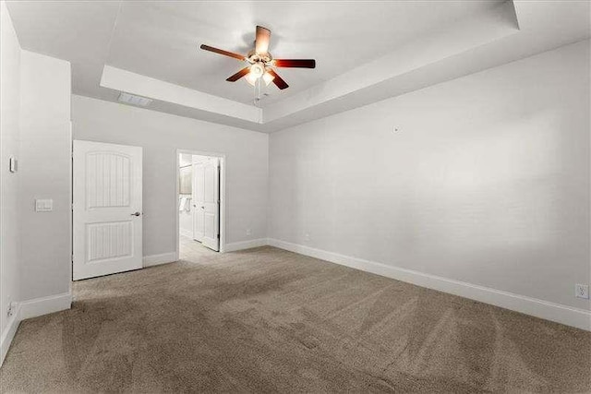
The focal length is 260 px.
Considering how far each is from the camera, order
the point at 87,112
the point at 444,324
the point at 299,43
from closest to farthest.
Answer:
the point at 444,324 < the point at 299,43 < the point at 87,112

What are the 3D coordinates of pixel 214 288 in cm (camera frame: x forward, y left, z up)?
(354, 109, -124)

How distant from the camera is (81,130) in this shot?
3.99 meters

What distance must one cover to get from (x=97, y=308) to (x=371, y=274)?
12.0ft

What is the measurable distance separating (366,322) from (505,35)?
308 cm

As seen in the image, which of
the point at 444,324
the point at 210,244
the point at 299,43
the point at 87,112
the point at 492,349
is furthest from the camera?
the point at 210,244

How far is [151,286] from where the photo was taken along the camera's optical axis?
11.7ft

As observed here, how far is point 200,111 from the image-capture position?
465 centimetres

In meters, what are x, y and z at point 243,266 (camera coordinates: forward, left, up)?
(4.60, 0.92, -1.22)

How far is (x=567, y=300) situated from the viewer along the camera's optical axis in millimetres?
2631

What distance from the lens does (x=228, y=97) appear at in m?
4.80

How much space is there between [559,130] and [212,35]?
3.82m

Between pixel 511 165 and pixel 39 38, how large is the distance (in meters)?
5.05

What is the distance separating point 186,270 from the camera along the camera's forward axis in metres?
4.30

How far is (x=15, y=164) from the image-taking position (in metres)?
2.43

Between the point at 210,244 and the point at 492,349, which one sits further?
the point at 210,244

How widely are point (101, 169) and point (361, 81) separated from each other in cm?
410

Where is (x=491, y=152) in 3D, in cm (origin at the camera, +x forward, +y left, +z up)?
(310, -232, 52)

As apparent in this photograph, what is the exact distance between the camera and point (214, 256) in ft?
17.3

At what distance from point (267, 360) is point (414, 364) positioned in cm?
113

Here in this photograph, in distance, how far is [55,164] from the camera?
2857mm

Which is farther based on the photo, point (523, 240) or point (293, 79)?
point (293, 79)

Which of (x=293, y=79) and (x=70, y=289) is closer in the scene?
(x=70, y=289)
